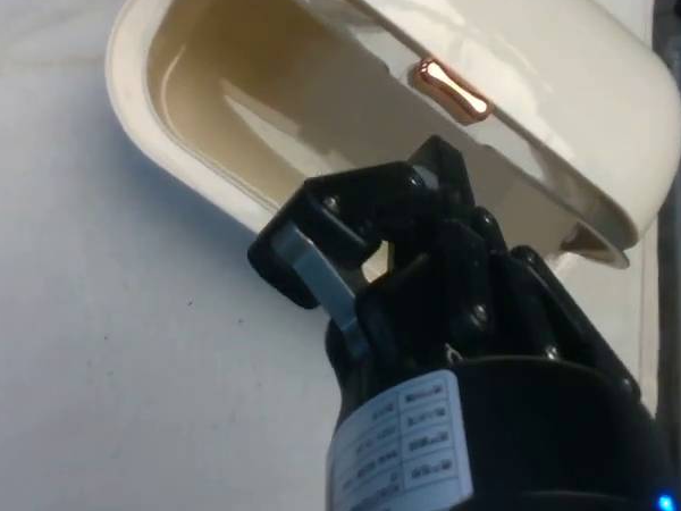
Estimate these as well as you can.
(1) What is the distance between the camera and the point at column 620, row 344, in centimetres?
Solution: Looks like 66 cm.
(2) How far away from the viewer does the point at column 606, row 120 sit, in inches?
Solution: It's 14 in away.
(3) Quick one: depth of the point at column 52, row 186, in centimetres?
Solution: The point at column 52, row 186 sits about 56 cm away.
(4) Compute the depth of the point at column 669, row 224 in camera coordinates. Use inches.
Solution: The point at column 669, row 224 sits about 59 in away.
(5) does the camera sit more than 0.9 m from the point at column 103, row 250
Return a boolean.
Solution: false
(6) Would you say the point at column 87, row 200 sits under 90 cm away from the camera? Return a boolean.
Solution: true
